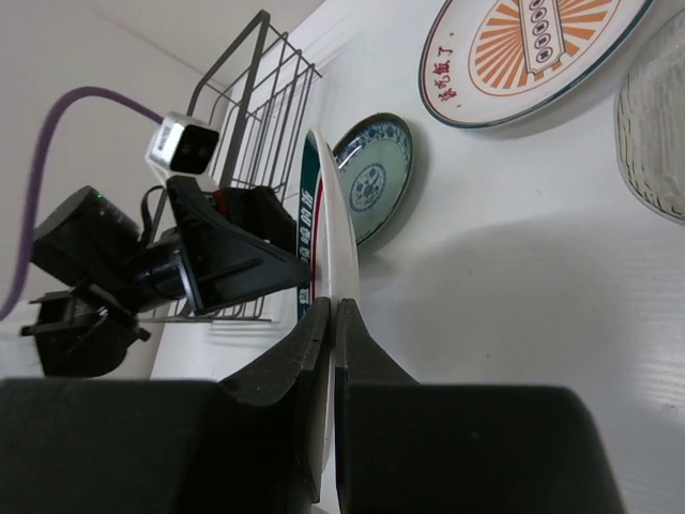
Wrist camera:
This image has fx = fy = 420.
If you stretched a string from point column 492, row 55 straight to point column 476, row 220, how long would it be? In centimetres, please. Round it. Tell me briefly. From point column 492, row 55 to point column 476, row 220 it is 15 cm.
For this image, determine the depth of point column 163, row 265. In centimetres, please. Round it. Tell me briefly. Along the camera's viewing axis, point column 163, row 265 is 32 cm out.
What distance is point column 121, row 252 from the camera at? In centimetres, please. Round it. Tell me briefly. Point column 121, row 252 has a depth from the camera of 33 cm.
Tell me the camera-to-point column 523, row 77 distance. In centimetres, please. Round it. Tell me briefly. The camera is separated from point column 523, row 77 by 32 cm.
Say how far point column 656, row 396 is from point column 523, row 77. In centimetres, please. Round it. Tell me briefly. The estimated distance from point column 523, row 77 to point column 656, row 396 is 24 cm.
